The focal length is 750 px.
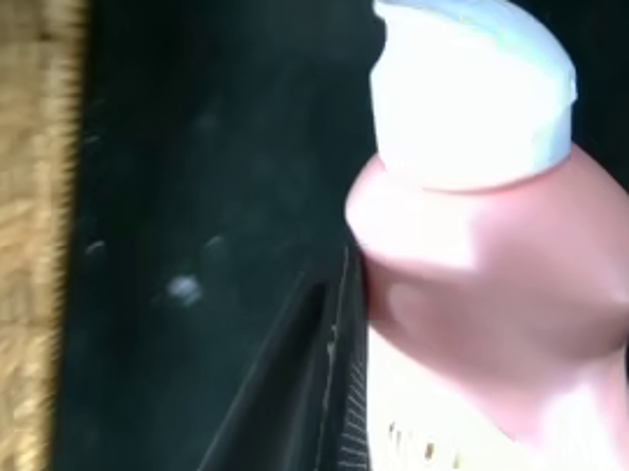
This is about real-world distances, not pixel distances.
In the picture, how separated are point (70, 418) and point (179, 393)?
0.034m

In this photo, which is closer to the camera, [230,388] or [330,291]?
[330,291]

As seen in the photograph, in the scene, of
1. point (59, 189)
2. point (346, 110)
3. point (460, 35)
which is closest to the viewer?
point (460, 35)

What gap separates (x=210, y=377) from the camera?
0.597ft

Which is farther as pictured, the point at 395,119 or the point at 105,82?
the point at 105,82

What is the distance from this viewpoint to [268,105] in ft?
0.491

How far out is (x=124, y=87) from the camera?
0.159 m

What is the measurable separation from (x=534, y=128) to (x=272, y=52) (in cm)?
6.3

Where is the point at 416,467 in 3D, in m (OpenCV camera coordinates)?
(0.017, 0.037, 0.118)

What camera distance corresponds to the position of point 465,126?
0.099 m

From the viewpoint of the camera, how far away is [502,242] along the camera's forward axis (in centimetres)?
10.0

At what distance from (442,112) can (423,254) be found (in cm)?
2.0

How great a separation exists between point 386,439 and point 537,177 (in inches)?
1.94

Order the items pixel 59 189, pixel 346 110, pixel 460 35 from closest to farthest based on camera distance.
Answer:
1. pixel 460 35
2. pixel 346 110
3. pixel 59 189

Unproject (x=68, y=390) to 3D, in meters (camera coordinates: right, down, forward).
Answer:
(-0.060, 0.039, 0.199)

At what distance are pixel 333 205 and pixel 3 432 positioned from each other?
10.0cm

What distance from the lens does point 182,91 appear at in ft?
0.508

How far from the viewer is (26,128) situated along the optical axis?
15.6 cm

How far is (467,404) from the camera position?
11.1cm

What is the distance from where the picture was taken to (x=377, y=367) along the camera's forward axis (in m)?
0.118

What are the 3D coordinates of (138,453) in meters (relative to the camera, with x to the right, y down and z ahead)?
(-0.044, 0.057, 0.200)

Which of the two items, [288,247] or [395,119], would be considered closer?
[395,119]

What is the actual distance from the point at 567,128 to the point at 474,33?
1.9 cm
